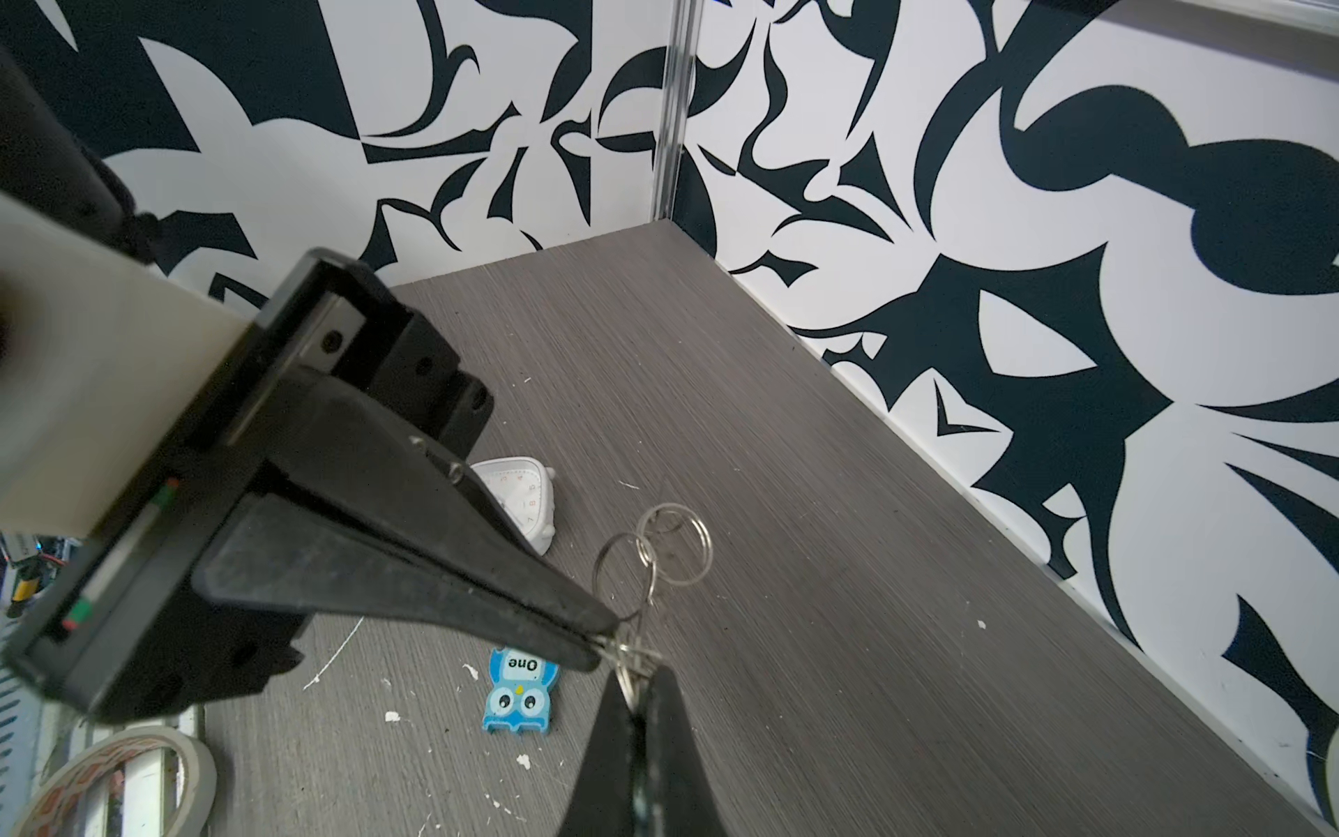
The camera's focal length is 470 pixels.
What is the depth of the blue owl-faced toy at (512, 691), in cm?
35.2
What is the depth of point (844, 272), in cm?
61.7
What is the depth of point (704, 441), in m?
0.544
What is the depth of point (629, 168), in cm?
82.5
